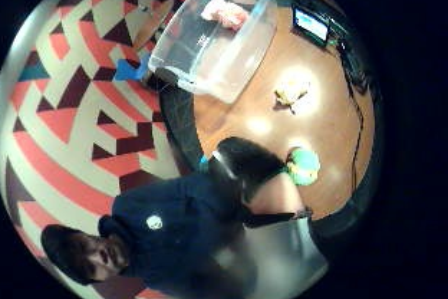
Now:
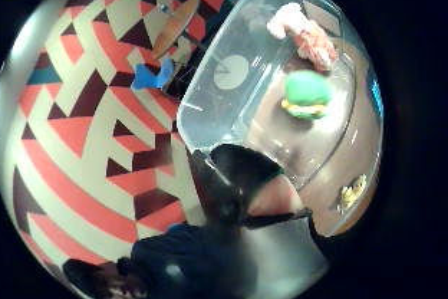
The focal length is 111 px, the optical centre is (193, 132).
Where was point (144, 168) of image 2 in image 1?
[127, 153]
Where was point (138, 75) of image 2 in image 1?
[119, 69]
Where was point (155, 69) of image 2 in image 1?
[136, 64]
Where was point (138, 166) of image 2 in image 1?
[122, 150]
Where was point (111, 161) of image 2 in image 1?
[96, 147]
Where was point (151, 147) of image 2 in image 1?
[133, 134]
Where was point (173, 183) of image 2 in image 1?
[155, 165]
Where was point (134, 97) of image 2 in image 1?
[115, 89]
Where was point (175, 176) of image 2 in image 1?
[157, 159]
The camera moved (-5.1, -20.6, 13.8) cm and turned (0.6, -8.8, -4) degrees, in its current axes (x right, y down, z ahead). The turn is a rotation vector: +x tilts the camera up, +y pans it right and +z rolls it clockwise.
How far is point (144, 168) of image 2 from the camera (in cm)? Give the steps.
In image 1: (127, 153)
Lens distortion: too large to triangulate
Estimated depth ~ 118.1 cm
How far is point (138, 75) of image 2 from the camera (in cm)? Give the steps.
In image 1: (119, 69)
Lens distortion: too large to triangulate
Estimated depth ~ 133.9 cm
